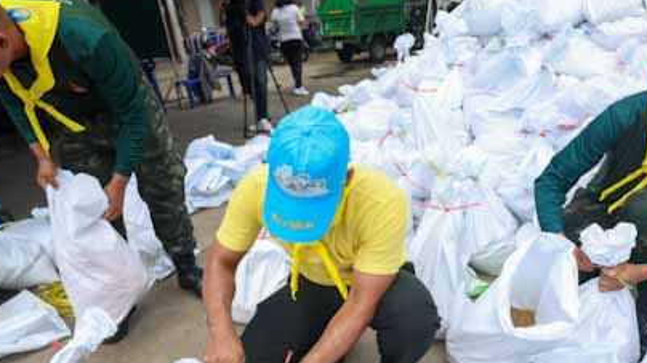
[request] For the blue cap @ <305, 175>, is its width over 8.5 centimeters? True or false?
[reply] true
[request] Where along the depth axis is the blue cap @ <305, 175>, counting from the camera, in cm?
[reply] Estimated at 102 centimeters.
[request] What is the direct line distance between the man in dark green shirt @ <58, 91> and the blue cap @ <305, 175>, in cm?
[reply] They're about 104 centimeters apart.
